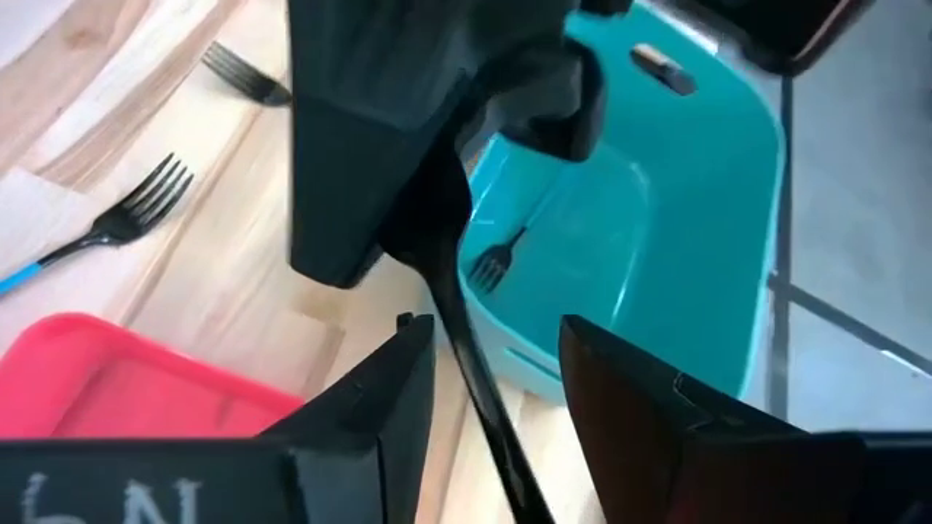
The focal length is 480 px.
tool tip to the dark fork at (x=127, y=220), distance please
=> Around 28.6cm, I'd say.
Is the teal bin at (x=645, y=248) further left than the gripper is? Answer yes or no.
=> no
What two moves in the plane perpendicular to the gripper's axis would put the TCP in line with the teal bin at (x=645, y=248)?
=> To line the gripper up with the teal bin at (x=645, y=248) in its own frame, it should move 14.9cm right and 8.1cm down.
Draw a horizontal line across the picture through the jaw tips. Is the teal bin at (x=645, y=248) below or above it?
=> In the picture, the teal bin at (x=645, y=248) is above the jaw tips.
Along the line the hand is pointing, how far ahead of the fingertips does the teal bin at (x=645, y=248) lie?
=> Around 29.8cm forward.
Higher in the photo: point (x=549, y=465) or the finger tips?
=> In the photo, the finger tips appear higher than point (x=549, y=465).
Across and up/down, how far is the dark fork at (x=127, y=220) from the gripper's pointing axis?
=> It's 21.8cm left and 2.3cm down in the gripper's frame.
